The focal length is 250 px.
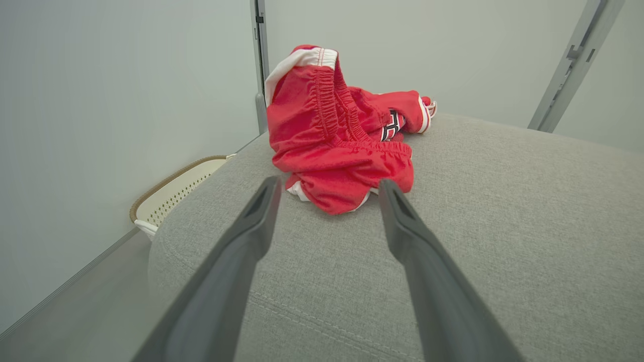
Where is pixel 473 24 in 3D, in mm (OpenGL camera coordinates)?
(439, 430, -687)

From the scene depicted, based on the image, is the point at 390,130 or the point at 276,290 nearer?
the point at 276,290

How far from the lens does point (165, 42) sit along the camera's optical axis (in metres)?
0.537

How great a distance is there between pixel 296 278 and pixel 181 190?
0.538 metres

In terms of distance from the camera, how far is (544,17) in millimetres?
621

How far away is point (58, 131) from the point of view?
1.296 ft

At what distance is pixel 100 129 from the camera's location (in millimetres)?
458

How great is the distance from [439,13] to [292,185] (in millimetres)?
748

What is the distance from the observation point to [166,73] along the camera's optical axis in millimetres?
558

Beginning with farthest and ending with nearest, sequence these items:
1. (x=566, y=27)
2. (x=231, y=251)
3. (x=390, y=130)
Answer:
(x=566, y=27) → (x=390, y=130) → (x=231, y=251)

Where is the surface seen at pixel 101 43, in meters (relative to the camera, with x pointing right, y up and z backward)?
(-0.401, 0.237, -0.423)

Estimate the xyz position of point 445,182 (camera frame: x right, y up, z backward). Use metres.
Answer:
(0.150, -0.011, -0.296)

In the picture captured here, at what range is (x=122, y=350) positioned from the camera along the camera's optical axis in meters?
0.404

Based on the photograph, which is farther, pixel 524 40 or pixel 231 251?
pixel 524 40

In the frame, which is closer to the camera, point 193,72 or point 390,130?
point 390,130

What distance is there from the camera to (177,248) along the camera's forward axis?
23.9cm

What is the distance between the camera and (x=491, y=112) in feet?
2.585

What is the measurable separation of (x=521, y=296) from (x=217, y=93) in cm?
78.4

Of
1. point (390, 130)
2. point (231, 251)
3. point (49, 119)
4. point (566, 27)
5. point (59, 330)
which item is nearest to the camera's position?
point (231, 251)

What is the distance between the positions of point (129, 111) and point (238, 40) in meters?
0.400

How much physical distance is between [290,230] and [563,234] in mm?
275

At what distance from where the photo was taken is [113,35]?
43.8 centimetres

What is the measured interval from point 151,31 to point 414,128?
1.861ft
